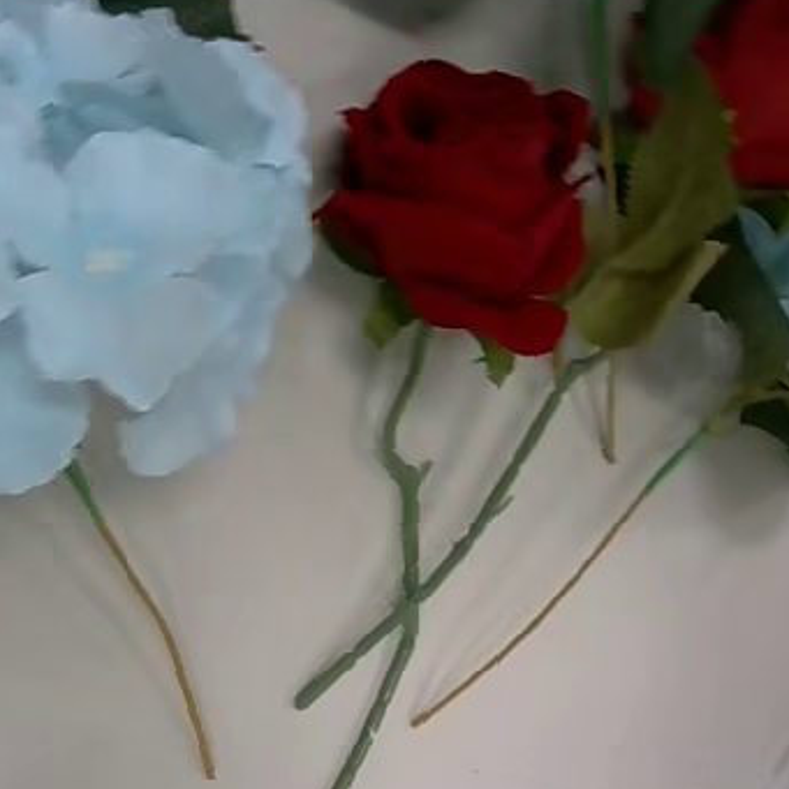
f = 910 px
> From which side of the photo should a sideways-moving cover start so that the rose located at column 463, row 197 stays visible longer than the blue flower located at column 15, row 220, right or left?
left
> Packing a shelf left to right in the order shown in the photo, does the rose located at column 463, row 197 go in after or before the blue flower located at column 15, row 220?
after
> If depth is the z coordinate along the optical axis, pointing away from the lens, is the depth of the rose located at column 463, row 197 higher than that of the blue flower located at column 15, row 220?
yes
